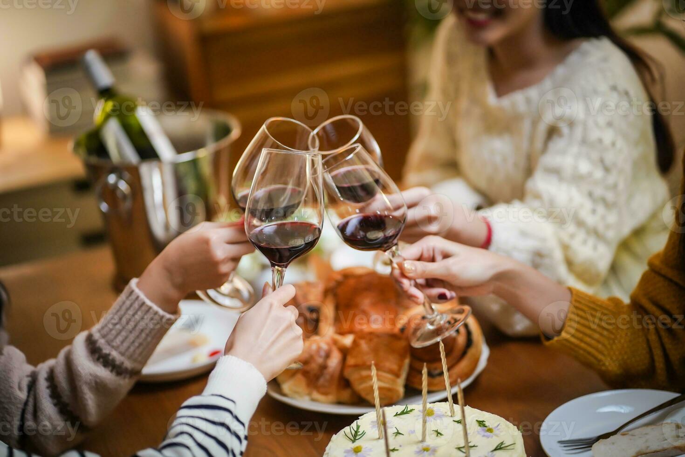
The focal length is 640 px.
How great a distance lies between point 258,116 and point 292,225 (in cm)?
197

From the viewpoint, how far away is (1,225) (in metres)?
2.34

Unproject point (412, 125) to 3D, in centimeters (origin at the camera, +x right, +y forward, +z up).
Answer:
(33, 308, 49)

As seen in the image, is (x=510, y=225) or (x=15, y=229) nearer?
(x=510, y=225)

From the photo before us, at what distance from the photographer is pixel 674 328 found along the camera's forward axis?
3.15 feet

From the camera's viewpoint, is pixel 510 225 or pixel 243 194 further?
pixel 510 225

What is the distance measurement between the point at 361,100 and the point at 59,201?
4.41 feet

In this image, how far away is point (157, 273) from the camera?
38.7 inches

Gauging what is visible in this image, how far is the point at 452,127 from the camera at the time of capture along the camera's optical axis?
68.4 inches

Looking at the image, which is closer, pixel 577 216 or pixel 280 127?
pixel 280 127

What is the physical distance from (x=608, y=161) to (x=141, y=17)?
233 cm

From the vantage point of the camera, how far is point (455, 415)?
2.67ft

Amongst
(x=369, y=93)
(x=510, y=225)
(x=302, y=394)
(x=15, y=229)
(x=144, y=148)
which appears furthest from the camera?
(x=369, y=93)

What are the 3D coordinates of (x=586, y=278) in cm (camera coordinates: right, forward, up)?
(50, 132, -10)

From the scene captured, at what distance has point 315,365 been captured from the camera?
973mm

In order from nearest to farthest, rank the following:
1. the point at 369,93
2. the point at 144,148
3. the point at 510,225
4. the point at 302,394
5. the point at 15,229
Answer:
the point at 302,394
the point at 510,225
the point at 144,148
the point at 15,229
the point at 369,93

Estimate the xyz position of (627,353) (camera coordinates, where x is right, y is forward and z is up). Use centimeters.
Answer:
(42, 96, -19)

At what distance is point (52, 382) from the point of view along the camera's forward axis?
37.9 inches

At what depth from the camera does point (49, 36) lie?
2.74 metres

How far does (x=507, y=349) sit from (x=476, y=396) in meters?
0.15

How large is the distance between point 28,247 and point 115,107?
1.09 metres

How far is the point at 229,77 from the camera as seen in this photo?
8.71ft

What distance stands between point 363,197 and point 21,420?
0.59m
